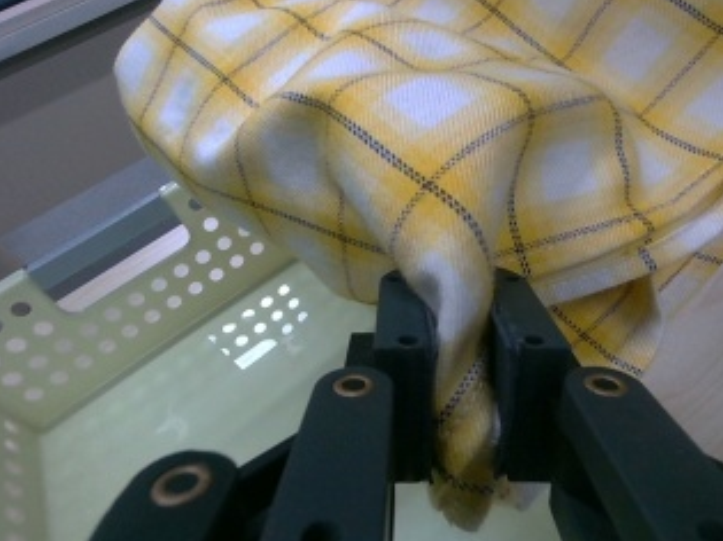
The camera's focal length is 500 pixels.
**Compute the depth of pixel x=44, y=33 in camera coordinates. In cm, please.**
Looks like 121.6 centimetres.

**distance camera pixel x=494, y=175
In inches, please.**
It's about 3.4 inches away.

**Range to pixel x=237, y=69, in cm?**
Its depth is about 13.0 centimetres.

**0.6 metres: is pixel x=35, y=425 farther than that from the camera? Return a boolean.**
False

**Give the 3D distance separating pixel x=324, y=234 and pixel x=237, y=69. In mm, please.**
Straight line: 50 millimetres.

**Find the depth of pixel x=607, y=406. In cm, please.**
Depth: 6.2 centimetres.

